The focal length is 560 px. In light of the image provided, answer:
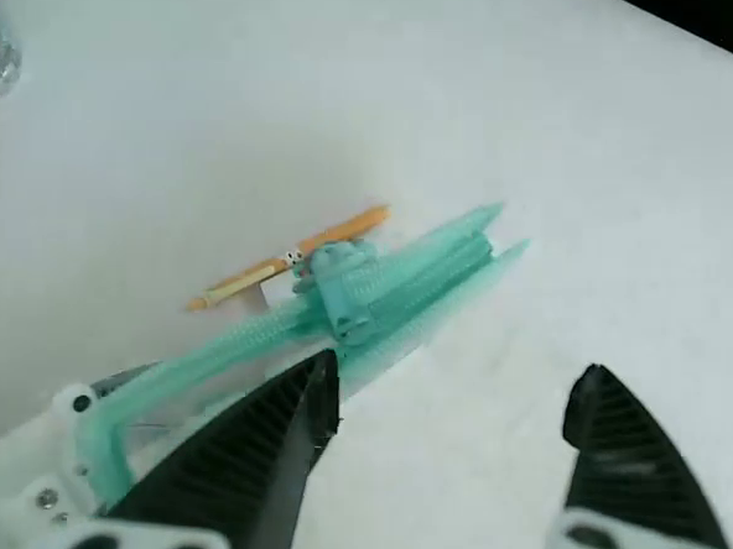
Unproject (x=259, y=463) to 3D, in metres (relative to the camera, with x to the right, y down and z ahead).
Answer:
(-0.018, 0.032, 0.095)

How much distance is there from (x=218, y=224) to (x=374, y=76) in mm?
150

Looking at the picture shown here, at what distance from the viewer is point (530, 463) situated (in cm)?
32.7

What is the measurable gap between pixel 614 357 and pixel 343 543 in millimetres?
191

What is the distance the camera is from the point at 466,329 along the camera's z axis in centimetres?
34.7

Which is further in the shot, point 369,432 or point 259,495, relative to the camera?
point 369,432

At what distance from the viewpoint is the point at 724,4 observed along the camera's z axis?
38.5 centimetres

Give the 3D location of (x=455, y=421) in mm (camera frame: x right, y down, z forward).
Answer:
(52, 87, 334)

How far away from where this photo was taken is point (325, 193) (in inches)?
14.78

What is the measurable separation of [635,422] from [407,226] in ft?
0.889

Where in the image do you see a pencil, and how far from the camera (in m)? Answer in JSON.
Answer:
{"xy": [292, 260], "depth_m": 0.359}

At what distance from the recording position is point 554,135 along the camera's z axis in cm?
37.6

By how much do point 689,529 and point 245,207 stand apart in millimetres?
333

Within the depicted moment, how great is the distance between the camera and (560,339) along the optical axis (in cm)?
34.3

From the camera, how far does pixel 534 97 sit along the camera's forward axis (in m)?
0.383

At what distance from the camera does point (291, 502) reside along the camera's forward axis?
10.6cm

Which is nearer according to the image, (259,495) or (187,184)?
(259,495)
